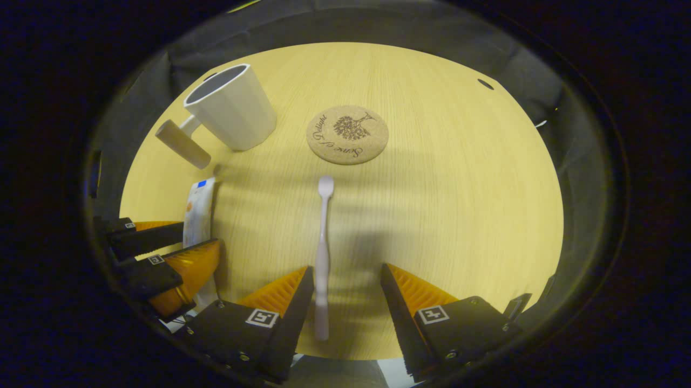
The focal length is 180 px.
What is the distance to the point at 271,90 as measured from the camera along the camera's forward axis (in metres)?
0.235

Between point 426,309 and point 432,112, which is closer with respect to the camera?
point 426,309

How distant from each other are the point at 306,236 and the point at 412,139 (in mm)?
176

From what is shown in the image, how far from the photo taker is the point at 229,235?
0.181 meters

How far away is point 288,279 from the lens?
0.414ft

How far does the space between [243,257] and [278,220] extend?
66 mm

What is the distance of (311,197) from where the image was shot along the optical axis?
183 millimetres

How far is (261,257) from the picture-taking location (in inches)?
6.83

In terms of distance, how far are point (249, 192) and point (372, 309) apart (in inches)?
7.95

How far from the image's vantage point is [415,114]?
195 mm

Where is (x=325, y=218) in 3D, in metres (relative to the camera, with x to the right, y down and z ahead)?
(-0.014, 0.009, 0.174)

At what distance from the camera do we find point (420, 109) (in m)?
0.196

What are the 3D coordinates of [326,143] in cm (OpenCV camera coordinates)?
(-1.5, -9.0, 19.5)

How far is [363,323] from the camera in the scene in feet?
0.502

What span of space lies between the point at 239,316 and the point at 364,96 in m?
0.305

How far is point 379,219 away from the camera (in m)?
0.174

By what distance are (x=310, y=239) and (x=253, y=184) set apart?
0.102 m

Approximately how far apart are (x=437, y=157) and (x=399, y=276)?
0.519 feet

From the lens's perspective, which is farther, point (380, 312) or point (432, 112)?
point (432, 112)

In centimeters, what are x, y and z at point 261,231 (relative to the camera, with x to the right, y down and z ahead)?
(-8.5, 2.6, 18.0)

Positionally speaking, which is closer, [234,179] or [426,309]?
[426,309]

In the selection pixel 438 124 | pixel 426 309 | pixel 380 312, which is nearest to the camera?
pixel 426 309

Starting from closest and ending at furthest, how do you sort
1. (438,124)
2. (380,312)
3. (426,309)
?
1. (426,309)
2. (380,312)
3. (438,124)
